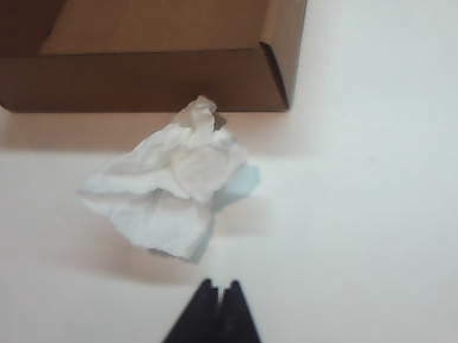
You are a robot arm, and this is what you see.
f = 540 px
width of the front-corner ball seen at (x=171, y=184)?
=> 7.4cm
How far off is the front-corner ball seen at (x=171, y=184) from whoever took this picture?
=> 29.0cm
